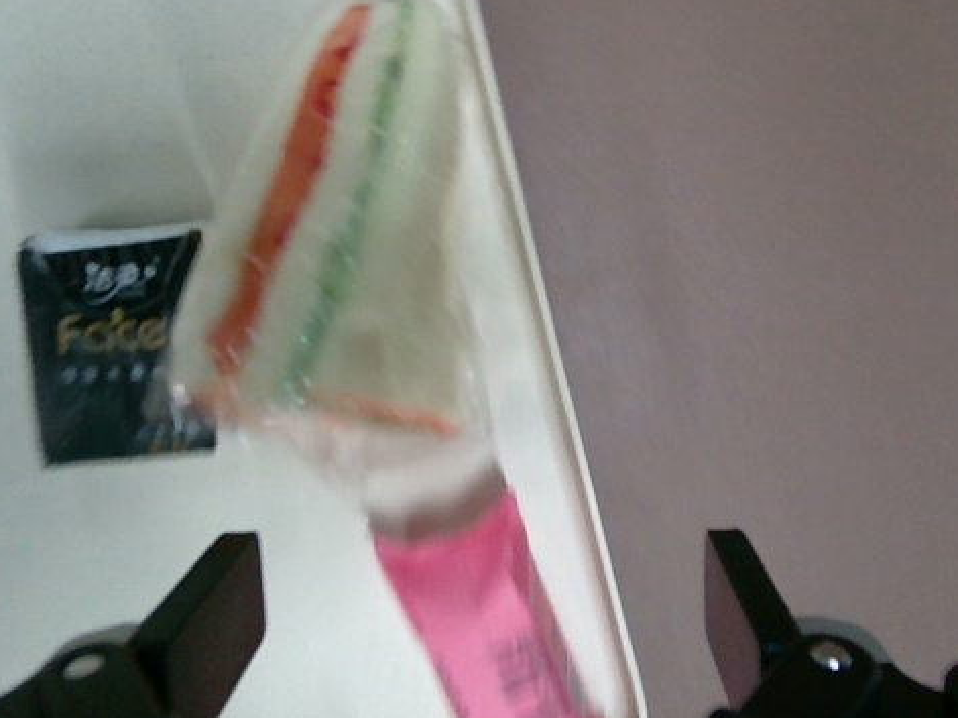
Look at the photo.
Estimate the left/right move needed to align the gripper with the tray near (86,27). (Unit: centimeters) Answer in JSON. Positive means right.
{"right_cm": -14.2}
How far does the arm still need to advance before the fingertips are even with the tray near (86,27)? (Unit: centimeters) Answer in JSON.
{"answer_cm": 12.0}
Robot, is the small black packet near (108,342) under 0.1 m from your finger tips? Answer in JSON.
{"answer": false}
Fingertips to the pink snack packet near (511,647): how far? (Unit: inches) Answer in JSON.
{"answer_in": 4.9}
